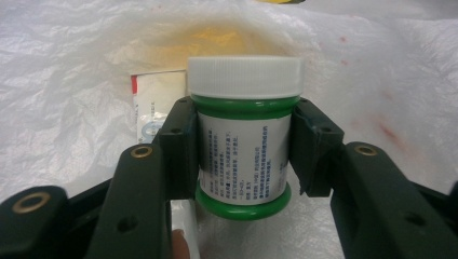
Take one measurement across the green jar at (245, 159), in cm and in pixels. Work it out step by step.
Actual span: about 5.8 cm
Endpoints: (245, 56), (245, 219)
Span in pixels = 219 - 56 = 163 px
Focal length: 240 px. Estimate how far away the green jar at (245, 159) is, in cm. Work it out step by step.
Depth = focal length * actual span / span in pixels = 240 * 5.8 / 163 = 8.5 cm
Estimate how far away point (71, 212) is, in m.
0.061
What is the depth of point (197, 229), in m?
0.098
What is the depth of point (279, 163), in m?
0.090
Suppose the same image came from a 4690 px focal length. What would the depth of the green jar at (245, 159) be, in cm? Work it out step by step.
Depth = focal length * actual span / span in pixels = 4690 * 5.8 / 163 = 166.9 cm
